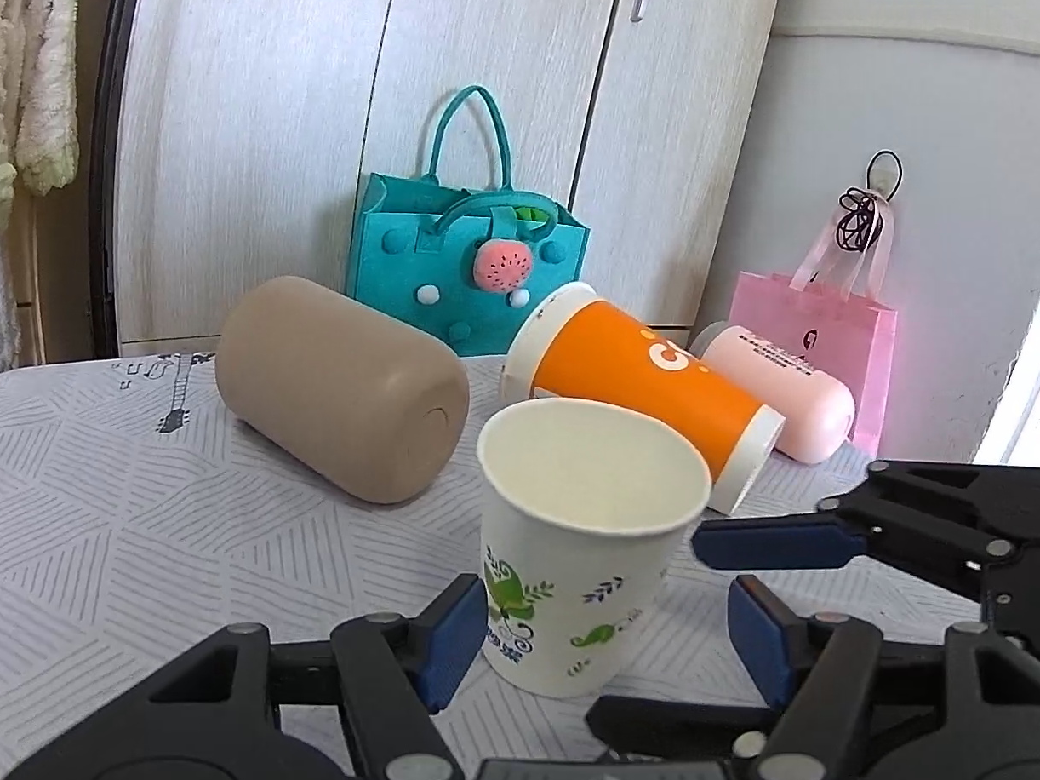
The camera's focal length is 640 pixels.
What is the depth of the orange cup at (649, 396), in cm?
32.2
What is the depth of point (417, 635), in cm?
11.0
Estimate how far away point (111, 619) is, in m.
0.166
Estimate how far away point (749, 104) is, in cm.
108.2
